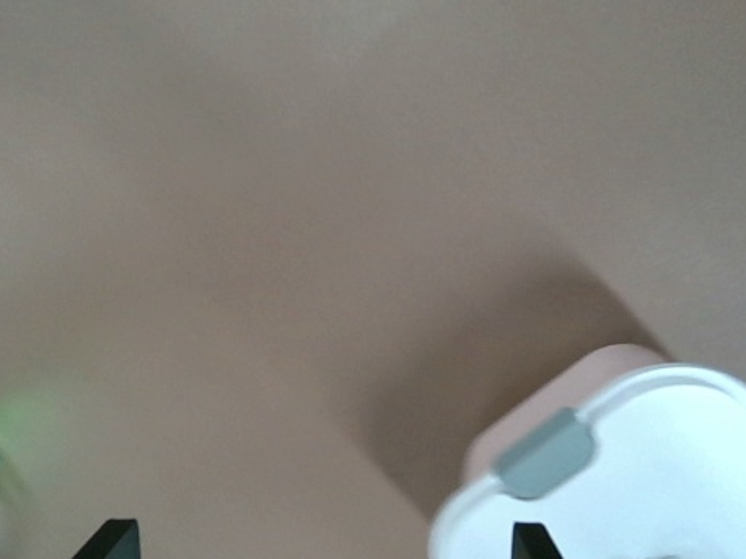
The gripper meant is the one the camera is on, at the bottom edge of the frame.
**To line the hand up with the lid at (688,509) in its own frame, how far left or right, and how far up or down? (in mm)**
right 211 mm, then down 77 mm

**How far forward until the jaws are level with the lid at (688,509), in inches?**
8.7 in

